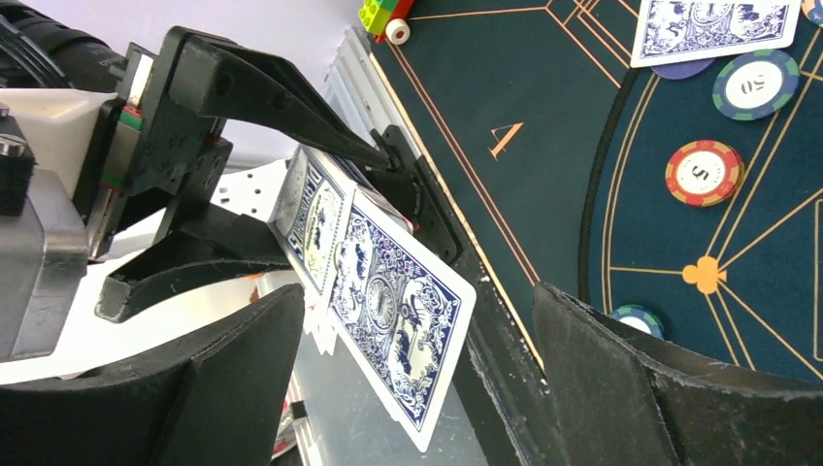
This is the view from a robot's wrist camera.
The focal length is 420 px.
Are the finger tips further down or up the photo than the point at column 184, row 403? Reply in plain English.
The finger tips are further up in the photo.

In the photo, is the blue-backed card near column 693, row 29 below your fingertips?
No.

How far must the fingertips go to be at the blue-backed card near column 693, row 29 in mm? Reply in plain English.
That's about 270mm.

